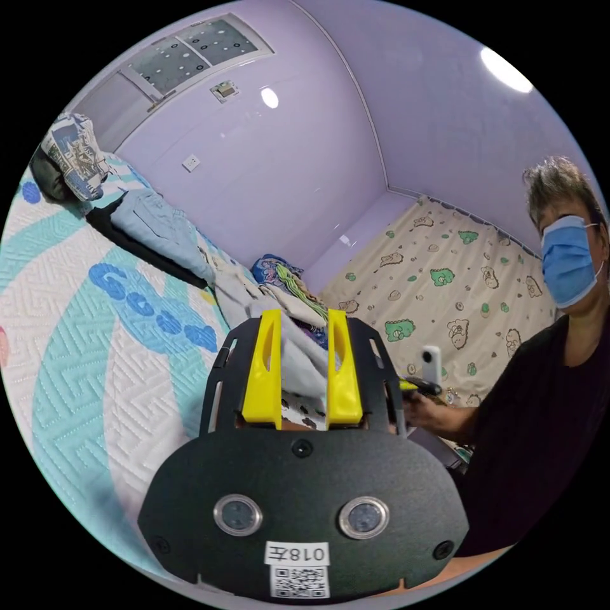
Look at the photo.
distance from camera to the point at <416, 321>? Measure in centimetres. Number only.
139.2
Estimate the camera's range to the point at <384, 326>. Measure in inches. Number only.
58.4
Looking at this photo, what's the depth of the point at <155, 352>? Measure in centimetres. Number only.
18.3
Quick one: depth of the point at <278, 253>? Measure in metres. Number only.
1.870
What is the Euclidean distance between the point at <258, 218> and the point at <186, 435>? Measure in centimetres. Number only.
172.3
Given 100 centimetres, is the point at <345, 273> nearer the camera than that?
no
